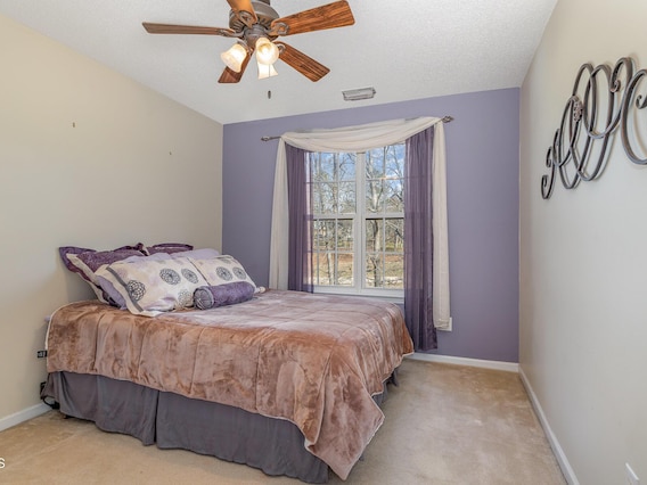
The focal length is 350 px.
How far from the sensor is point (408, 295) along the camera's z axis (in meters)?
3.44

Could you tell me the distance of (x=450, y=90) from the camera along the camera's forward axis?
3285 mm

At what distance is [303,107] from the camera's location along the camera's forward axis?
3779mm

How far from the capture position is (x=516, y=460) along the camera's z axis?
1875mm

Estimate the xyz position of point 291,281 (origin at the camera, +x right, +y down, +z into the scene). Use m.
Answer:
(-0.36, 0.44, 3.93)

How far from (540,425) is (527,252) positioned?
127 centimetres

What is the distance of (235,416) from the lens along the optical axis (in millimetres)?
1878

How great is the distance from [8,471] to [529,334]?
336cm

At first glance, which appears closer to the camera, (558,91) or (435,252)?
(558,91)

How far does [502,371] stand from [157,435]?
281 centimetres

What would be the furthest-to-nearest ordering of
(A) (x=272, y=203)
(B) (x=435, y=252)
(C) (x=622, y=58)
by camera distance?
(A) (x=272, y=203), (B) (x=435, y=252), (C) (x=622, y=58)

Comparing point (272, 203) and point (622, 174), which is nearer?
point (622, 174)

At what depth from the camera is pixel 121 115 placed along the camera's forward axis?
10.1ft

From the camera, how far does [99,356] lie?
7.31 feet

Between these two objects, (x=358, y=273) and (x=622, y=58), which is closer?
(x=622, y=58)

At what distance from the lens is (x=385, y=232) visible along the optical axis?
3714 mm

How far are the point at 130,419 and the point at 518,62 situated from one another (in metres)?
3.72

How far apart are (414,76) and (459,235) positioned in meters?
1.50

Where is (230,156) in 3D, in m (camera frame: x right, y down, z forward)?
(-1.14, -1.06, 4.37)

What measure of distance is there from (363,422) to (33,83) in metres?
3.04

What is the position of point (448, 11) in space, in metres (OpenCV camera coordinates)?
(0.77, -1.42, 2.15)

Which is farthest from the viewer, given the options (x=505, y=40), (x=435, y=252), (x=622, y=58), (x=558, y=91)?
(x=435, y=252)

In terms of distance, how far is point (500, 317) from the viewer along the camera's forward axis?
3.23 m
